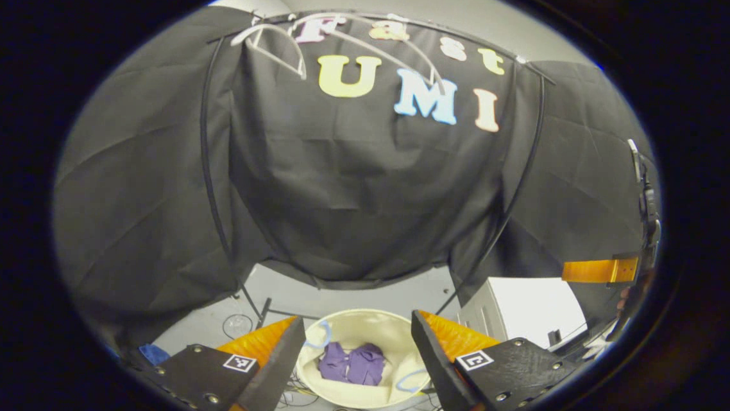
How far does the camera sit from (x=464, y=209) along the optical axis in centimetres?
124.0

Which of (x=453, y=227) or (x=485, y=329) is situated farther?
(x=453, y=227)

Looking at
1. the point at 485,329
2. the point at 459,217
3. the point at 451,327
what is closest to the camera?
the point at 451,327

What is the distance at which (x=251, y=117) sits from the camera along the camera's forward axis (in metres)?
0.917

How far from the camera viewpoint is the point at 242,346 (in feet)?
0.272

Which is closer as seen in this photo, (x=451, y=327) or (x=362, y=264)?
(x=451, y=327)

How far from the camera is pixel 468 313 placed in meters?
0.667

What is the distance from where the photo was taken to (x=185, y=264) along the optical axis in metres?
0.688

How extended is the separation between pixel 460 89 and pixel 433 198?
78.6 cm

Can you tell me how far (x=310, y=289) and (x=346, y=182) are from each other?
708 mm

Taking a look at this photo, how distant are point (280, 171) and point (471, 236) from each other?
53.22 inches

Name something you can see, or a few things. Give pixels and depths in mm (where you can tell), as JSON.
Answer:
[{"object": "grey floor", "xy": [288, 296], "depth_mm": 962}, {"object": "purple clothes", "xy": [351, 363]}, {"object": "round cream laundry hamper", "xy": [390, 393]}]

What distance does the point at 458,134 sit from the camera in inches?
40.77

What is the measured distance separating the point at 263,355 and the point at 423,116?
1.166m

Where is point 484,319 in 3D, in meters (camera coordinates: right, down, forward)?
(0.441, 0.449, 0.533)

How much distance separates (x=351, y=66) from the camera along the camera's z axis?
904mm

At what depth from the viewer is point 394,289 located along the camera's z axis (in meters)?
1.145

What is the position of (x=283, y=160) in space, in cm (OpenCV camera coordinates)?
(-42.6, -27.5, 100.5)
